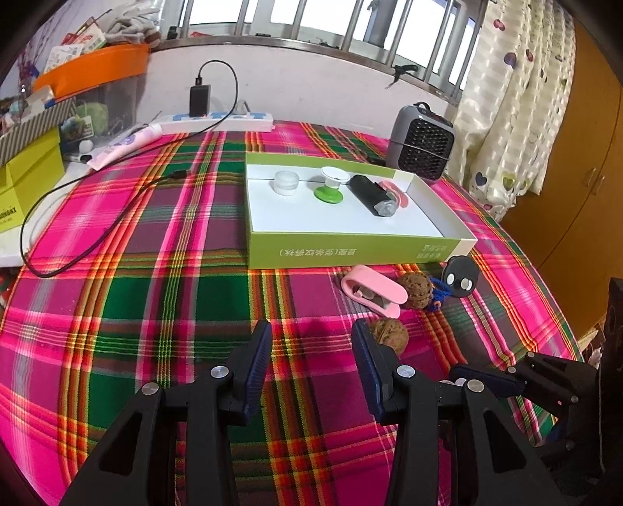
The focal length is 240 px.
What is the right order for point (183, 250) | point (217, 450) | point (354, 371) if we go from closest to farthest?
point (217, 450)
point (354, 371)
point (183, 250)

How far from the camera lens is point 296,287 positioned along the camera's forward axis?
0.569 ft

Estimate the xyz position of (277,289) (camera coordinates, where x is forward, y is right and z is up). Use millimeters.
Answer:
(169, -24, -18)

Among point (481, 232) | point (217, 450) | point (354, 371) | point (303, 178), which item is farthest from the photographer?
point (481, 232)

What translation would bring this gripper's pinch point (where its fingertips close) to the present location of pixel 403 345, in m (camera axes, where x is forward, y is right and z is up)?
(0.003, 0.057, -0.014)

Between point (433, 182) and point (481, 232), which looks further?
point (433, 182)

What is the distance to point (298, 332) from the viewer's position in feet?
0.49

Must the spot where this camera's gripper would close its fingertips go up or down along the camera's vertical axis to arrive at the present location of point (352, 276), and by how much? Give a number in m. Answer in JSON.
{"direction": "up", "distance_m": 0.027}

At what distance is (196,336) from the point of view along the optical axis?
13.1cm

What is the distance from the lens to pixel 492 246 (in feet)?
0.99

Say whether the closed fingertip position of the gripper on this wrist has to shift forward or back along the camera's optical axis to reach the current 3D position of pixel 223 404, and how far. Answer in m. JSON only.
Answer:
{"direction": "back", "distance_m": 0.066}

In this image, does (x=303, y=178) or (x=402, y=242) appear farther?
(x=303, y=178)

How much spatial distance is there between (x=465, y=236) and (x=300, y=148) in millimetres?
290

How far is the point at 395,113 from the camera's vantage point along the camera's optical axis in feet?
1.90

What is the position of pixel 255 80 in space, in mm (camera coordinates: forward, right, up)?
(451, -138, 453)

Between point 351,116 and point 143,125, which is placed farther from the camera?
point 351,116

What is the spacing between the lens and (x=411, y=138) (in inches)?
12.54

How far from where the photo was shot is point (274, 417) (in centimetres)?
10.9

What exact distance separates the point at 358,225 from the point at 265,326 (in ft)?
0.54

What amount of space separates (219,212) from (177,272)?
0.261 ft

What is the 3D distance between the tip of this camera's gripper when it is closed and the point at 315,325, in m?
0.03

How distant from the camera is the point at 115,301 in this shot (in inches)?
5.05

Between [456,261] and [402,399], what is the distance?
0.560 feet

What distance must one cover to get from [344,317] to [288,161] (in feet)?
0.62

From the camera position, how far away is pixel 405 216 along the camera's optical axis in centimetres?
28.0

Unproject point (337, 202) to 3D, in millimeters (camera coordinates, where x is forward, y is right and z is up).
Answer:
(262, 30, 70)

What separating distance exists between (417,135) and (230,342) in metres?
0.38
